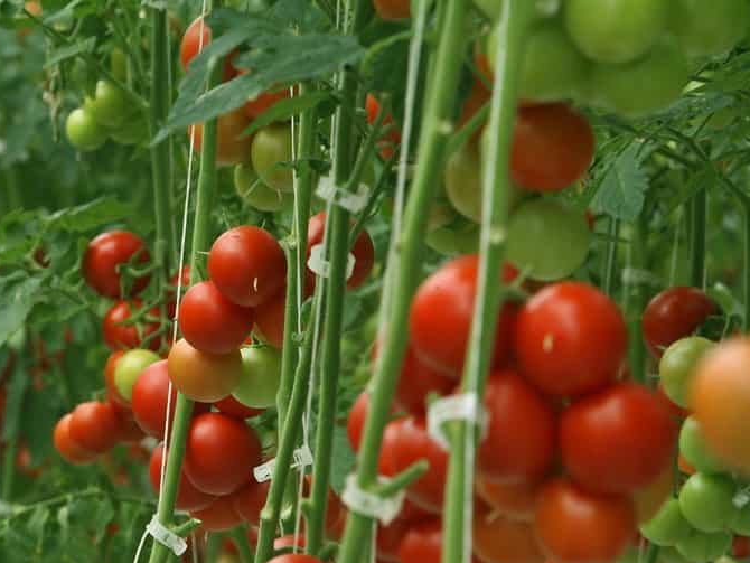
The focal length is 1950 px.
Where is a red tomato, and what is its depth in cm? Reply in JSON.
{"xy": [455, 317], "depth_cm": 95.1}
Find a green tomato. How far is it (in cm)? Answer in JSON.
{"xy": [640, 83], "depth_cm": 100.2}
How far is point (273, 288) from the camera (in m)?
1.322
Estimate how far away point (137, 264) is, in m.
1.699
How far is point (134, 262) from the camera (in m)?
1.694
